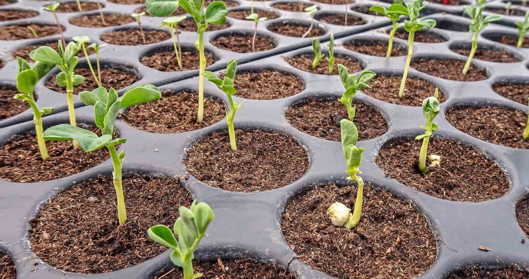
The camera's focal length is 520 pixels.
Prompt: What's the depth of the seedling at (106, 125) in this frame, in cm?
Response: About 16.2 centimeters.

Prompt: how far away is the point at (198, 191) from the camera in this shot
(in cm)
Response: Close to 20.9 centimeters.

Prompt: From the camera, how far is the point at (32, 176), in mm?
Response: It's roughly 218 millimeters from the lens.

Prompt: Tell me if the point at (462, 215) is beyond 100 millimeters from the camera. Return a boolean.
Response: true

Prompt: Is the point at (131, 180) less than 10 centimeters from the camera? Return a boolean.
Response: false

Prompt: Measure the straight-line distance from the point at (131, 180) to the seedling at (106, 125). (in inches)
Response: About 2.4 inches, straight-line.

